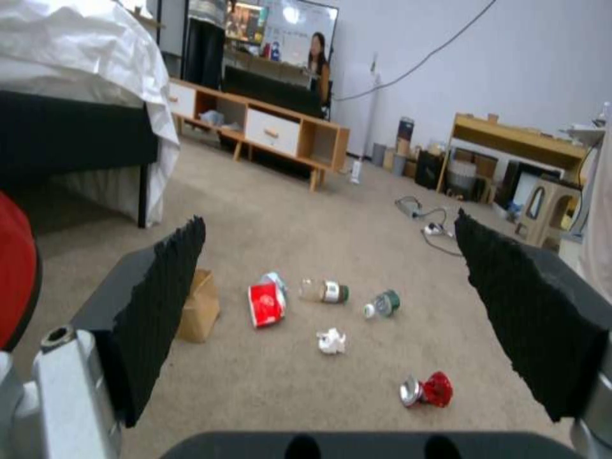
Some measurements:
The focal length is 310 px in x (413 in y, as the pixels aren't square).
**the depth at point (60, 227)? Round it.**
100 centimeters from the camera.

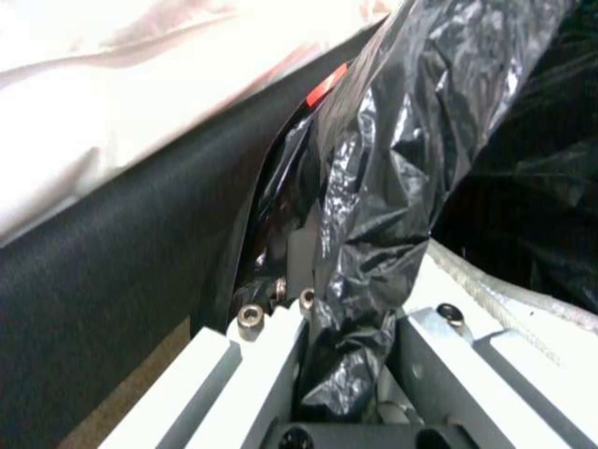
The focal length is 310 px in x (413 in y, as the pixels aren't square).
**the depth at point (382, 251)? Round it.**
8 centimeters from the camera.

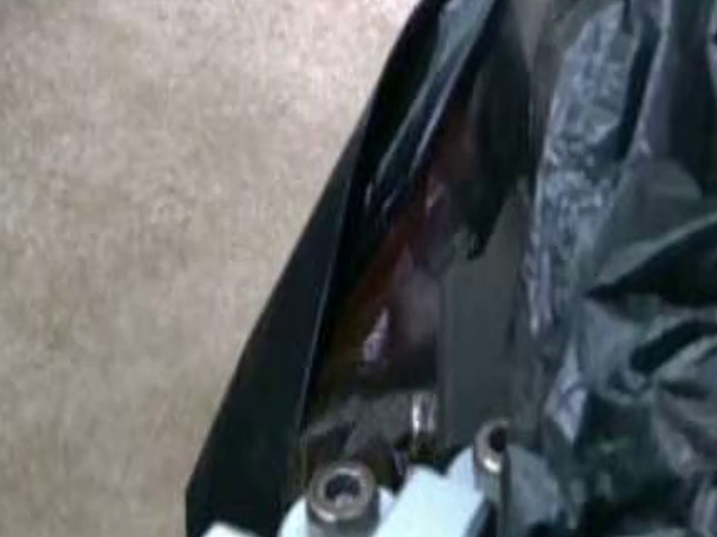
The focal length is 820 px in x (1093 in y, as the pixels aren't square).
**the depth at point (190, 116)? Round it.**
62 centimeters from the camera.

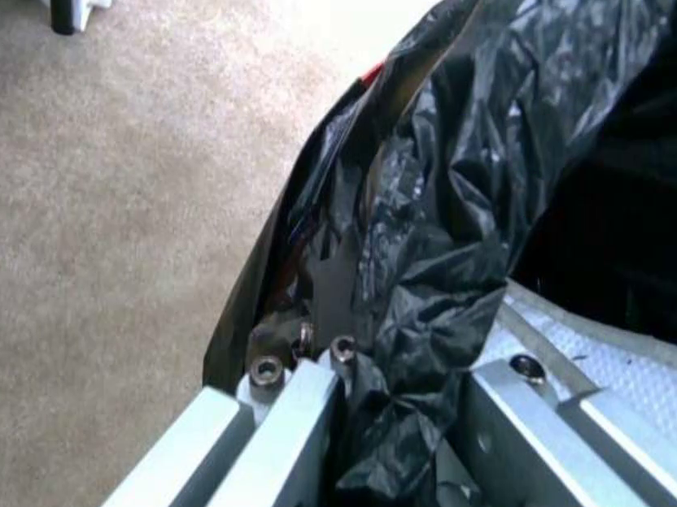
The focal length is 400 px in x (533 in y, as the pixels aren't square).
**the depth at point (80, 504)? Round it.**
33 centimeters from the camera.

